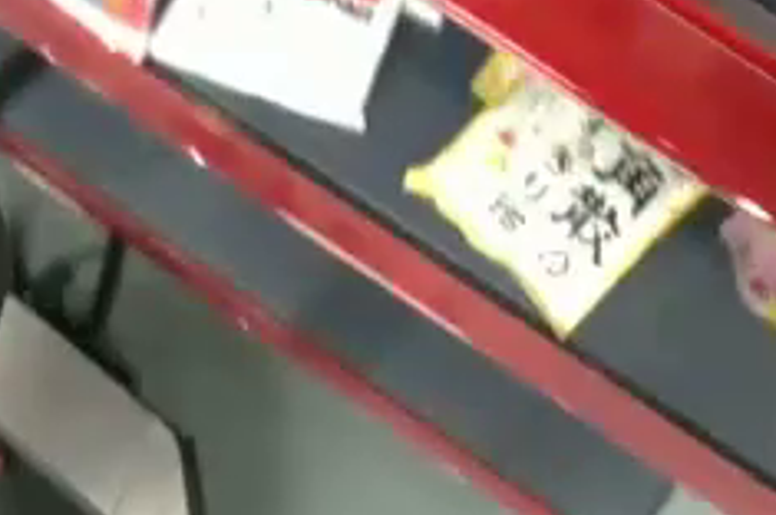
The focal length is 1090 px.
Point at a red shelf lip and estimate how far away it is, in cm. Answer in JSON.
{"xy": [711, 90], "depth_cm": 24.2}
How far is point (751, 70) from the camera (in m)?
0.235
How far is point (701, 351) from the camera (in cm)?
64.5
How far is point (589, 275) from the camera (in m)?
0.631
